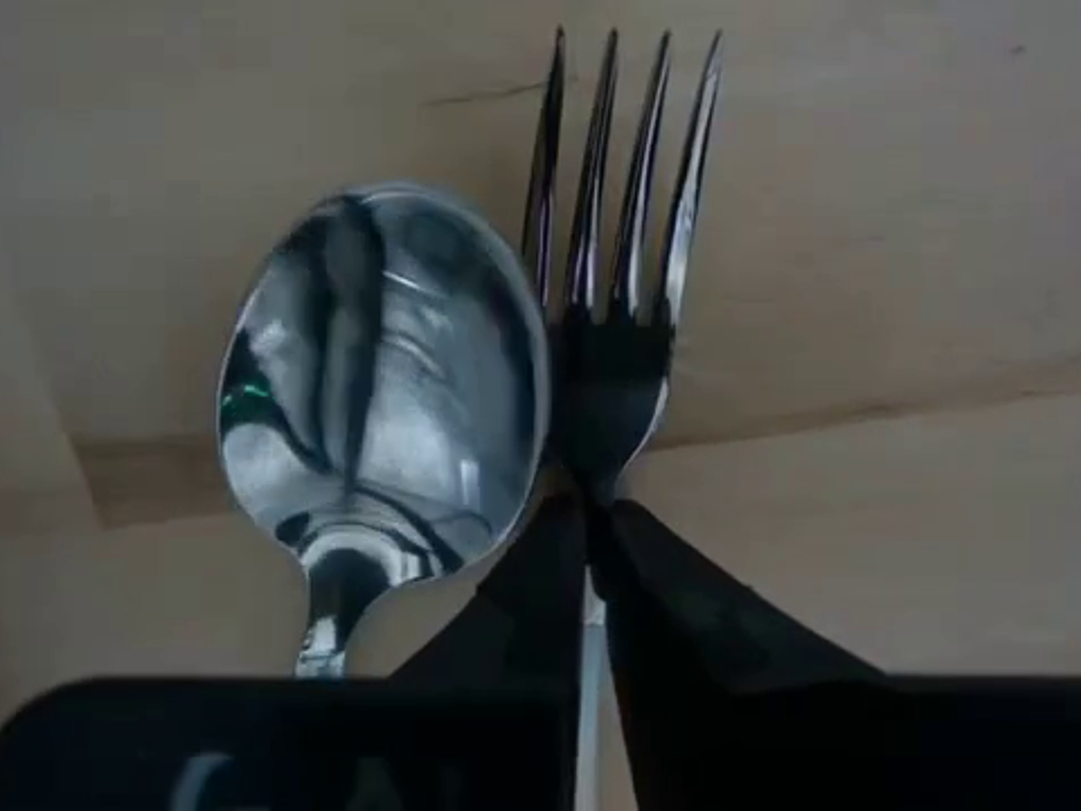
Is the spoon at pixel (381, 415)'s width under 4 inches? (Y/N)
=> Y.
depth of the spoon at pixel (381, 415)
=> 9 centimetres.
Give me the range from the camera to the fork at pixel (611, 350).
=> 10 centimetres.
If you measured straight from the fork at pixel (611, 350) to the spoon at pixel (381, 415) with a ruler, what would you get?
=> 3 centimetres.
